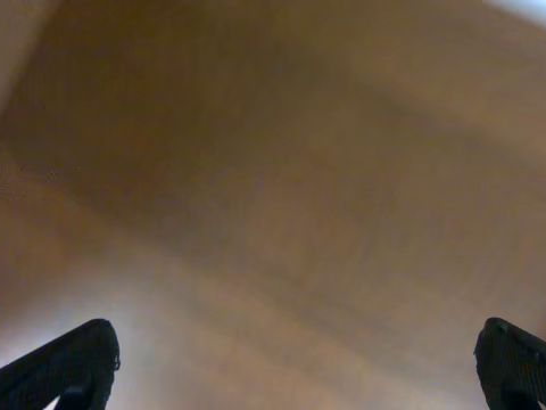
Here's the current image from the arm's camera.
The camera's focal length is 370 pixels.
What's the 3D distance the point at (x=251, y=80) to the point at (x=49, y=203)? about 27.9 centimetres
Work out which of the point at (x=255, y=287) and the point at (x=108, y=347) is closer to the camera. the point at (x=108, y=347)
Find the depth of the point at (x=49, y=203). about 45.4 centimetres
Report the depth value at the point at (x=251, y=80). about 43.5 centimetres
